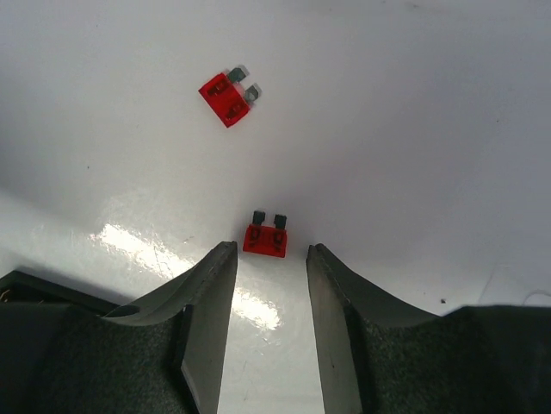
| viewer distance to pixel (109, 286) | 6.5 inches |
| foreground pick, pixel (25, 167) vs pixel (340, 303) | pixel (340, 303) |
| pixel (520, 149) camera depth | 5.4 inches |
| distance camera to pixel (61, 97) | 5.5 inches |
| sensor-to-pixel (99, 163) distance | 5.8 inches |
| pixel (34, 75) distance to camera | 5.4 inches |
